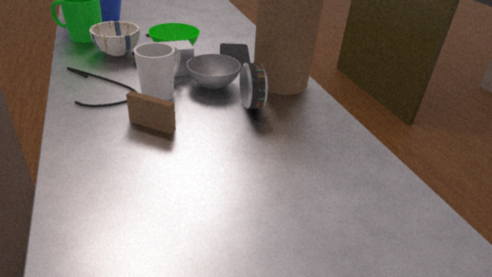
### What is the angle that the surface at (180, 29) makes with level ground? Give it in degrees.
64°

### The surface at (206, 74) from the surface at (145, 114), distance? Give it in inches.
8.7 inches

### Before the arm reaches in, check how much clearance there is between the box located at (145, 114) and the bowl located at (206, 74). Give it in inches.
5.2 inches

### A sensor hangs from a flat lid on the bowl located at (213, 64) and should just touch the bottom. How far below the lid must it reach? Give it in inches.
1.7 inches

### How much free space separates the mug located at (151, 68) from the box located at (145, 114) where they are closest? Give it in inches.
2.3 inches

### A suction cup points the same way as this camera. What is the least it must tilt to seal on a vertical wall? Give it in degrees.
35°

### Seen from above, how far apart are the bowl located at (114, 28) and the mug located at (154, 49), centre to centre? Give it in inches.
9.2 inches

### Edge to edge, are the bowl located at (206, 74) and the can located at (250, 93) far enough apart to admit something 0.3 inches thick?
yes

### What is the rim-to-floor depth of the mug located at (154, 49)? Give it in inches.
3.5 inches

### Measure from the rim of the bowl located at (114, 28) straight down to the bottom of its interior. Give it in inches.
2.2 inches

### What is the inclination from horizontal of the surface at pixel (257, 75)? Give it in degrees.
36°

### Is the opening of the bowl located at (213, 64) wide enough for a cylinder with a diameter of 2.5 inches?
yes

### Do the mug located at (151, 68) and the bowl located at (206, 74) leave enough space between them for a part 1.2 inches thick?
no

